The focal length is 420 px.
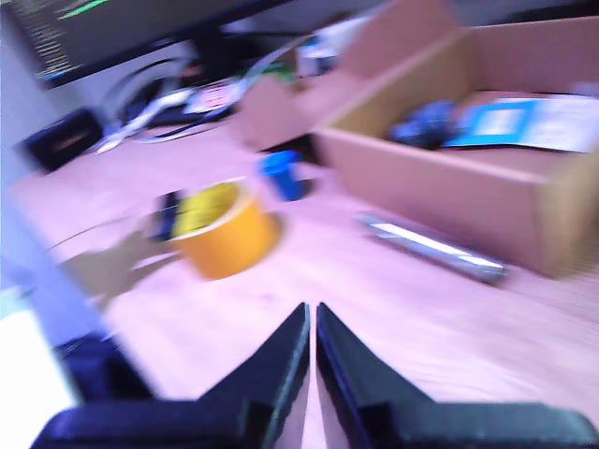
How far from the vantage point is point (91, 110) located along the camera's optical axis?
90.9 cm

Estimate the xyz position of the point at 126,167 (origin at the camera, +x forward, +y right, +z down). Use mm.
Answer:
(722, -301, -96)

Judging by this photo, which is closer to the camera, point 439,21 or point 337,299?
point 337,299

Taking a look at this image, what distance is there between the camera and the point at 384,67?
1.861ft

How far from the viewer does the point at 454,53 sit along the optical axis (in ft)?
1.387

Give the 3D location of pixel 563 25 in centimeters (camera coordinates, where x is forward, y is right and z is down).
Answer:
(34.3, 20.8, -16.0)

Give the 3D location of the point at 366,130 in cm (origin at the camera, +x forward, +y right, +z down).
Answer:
(39.6, 5.7, -8.8)

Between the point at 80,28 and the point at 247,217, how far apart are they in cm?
67.1

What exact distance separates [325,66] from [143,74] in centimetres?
49.5

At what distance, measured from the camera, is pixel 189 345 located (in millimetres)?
313

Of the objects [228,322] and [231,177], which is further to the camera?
[231,177]

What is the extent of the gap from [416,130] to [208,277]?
0.743ft

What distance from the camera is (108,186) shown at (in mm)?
677

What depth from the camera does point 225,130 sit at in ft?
2.224

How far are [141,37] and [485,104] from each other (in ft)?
2.050

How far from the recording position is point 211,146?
2.114 ft

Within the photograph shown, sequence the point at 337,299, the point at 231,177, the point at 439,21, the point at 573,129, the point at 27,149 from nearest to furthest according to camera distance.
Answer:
1. the point at 337,299
2. the point at 573,129
3. the point at 439,21
4. the point at 231,177
5. the point at 27,149

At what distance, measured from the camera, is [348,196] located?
1.274 ft

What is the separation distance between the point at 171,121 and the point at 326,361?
76.1 centimetres

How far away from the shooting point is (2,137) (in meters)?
0.937

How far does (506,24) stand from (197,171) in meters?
0.399

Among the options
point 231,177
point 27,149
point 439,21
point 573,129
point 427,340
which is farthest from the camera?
point 27,149

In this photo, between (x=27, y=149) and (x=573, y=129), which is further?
(x=27, y=149)
